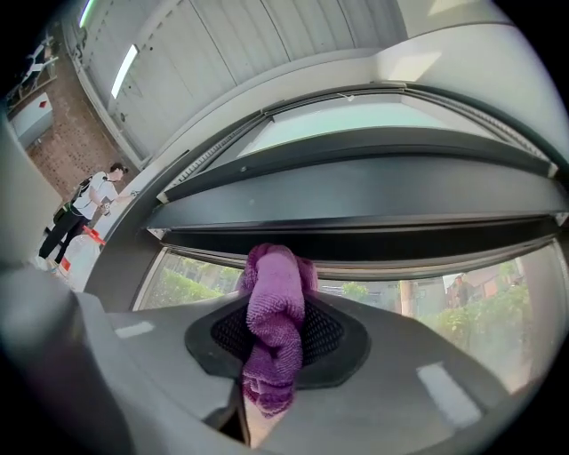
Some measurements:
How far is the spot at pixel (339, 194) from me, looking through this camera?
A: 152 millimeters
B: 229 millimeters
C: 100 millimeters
C
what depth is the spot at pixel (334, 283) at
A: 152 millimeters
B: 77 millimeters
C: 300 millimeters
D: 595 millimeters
A
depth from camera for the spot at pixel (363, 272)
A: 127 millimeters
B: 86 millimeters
A
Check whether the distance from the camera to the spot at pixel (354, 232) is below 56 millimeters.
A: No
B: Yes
A
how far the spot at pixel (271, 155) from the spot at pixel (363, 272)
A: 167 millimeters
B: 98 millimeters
A
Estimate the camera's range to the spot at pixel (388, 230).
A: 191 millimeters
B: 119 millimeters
B
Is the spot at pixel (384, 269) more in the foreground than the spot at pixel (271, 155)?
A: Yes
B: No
A
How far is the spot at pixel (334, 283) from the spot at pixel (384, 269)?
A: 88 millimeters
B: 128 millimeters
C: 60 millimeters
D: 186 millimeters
C
